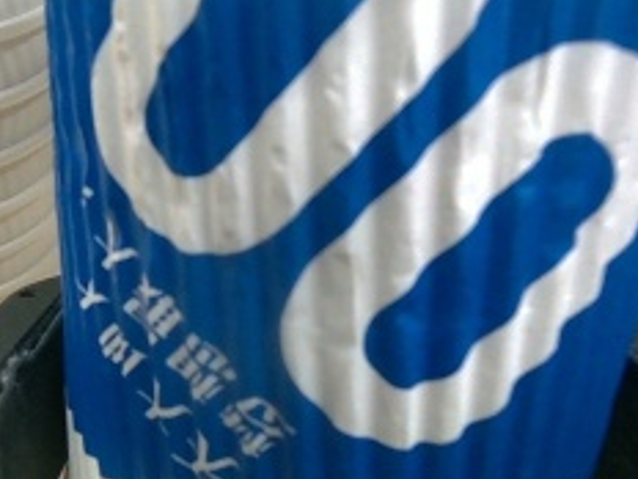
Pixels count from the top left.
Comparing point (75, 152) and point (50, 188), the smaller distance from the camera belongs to point (75, 152).
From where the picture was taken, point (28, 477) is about 2.6 inches away.
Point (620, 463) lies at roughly 2.9 inches from the camera.
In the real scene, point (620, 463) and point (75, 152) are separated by 2.8 inches, point to point.
